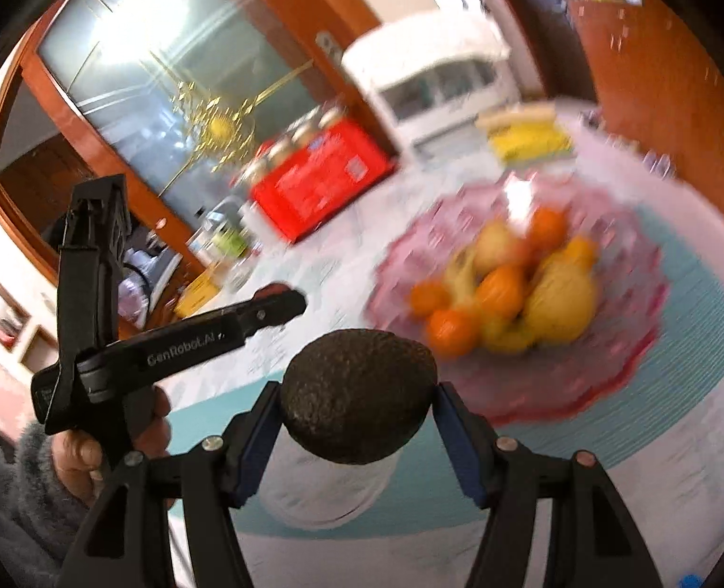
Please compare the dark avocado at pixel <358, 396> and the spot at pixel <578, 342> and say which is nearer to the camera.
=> the dark avocado at pixel <358, 396>
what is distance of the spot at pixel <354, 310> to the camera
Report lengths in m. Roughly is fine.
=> approx. 0.39 metres
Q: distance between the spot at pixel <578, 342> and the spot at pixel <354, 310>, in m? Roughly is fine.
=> approx. 0.28 metres
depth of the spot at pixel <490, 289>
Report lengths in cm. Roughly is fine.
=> approx. 22 centimetres
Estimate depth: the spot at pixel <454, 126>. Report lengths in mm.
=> approx. 467 millimetres
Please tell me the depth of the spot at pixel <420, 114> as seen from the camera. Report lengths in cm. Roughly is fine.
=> approx. 45 centimetres
